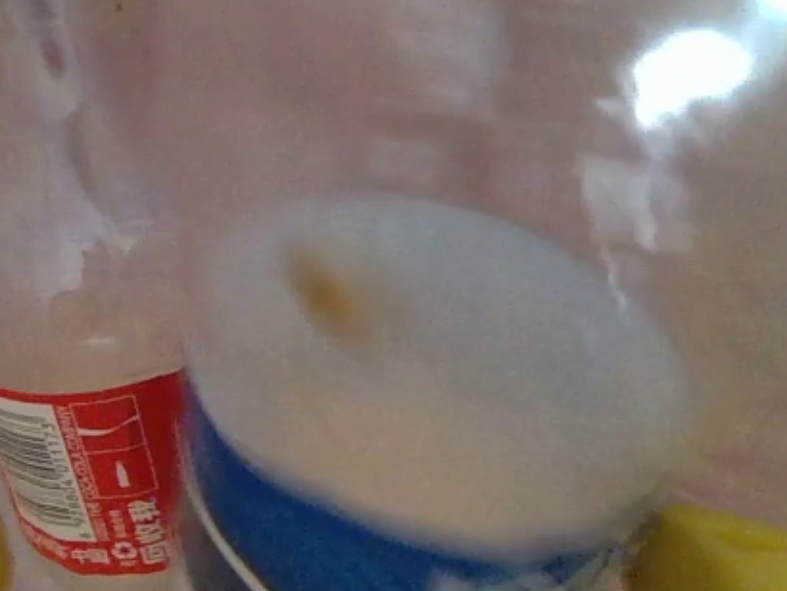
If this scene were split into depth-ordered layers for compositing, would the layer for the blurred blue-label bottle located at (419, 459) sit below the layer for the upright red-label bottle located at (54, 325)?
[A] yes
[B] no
[B] no
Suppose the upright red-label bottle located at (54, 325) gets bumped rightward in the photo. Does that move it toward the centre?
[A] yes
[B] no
[A] yes
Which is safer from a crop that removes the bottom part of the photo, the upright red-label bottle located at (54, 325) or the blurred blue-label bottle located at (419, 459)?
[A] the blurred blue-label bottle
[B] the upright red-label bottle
[B] the upright red-label bottle
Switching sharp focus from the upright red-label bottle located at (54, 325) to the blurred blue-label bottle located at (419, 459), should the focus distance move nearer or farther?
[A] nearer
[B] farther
[A] nearer
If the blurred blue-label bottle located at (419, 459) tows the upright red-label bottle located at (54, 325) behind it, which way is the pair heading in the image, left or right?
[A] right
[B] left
[A] right
